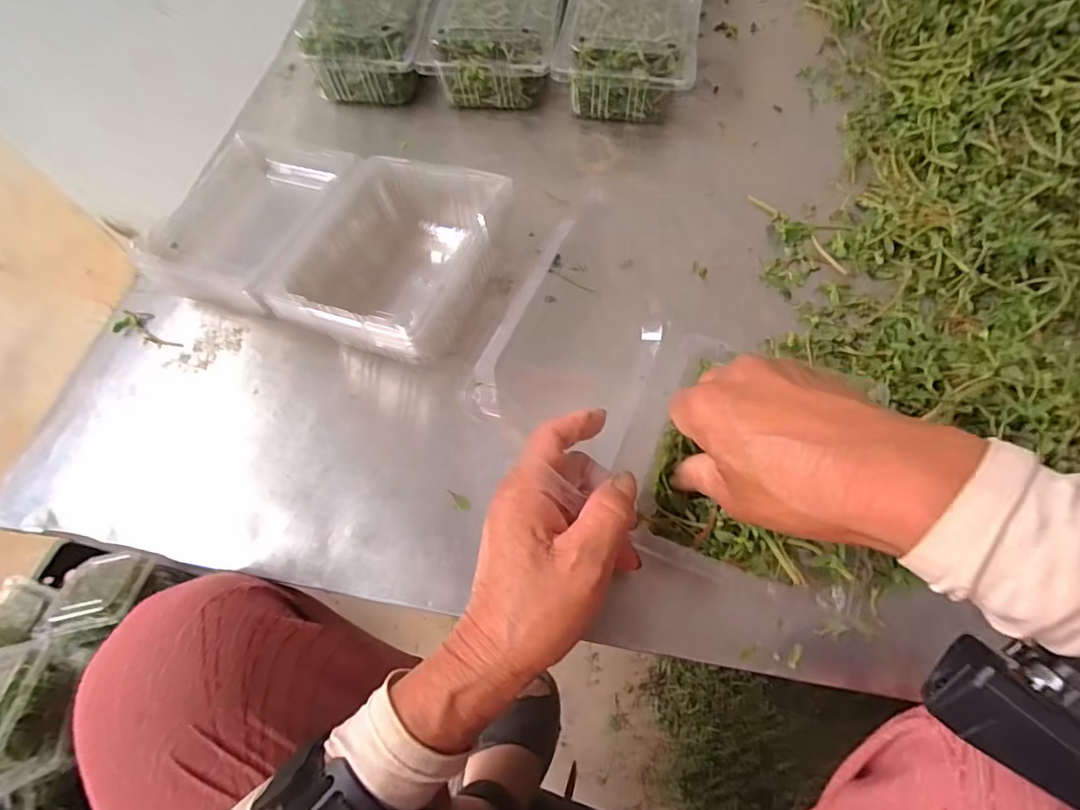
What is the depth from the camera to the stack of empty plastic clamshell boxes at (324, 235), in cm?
36.2
